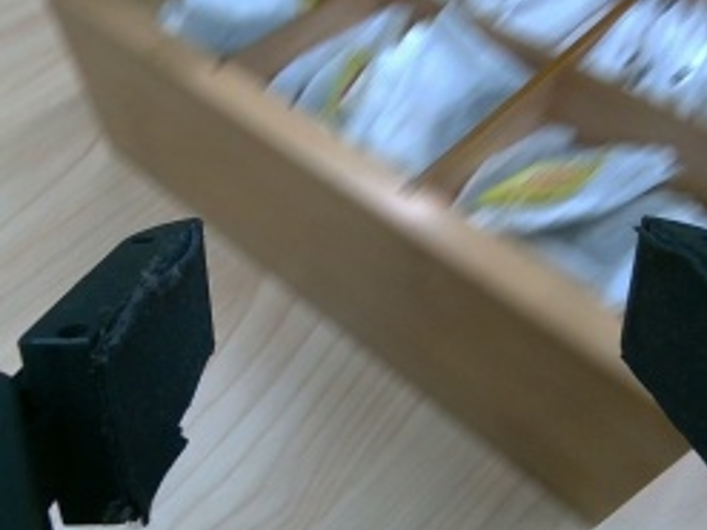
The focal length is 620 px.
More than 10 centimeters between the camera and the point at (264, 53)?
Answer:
yes
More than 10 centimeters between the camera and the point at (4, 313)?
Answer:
yes
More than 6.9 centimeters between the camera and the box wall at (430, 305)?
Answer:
yes
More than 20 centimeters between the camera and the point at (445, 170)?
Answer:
no
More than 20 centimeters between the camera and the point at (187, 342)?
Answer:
no
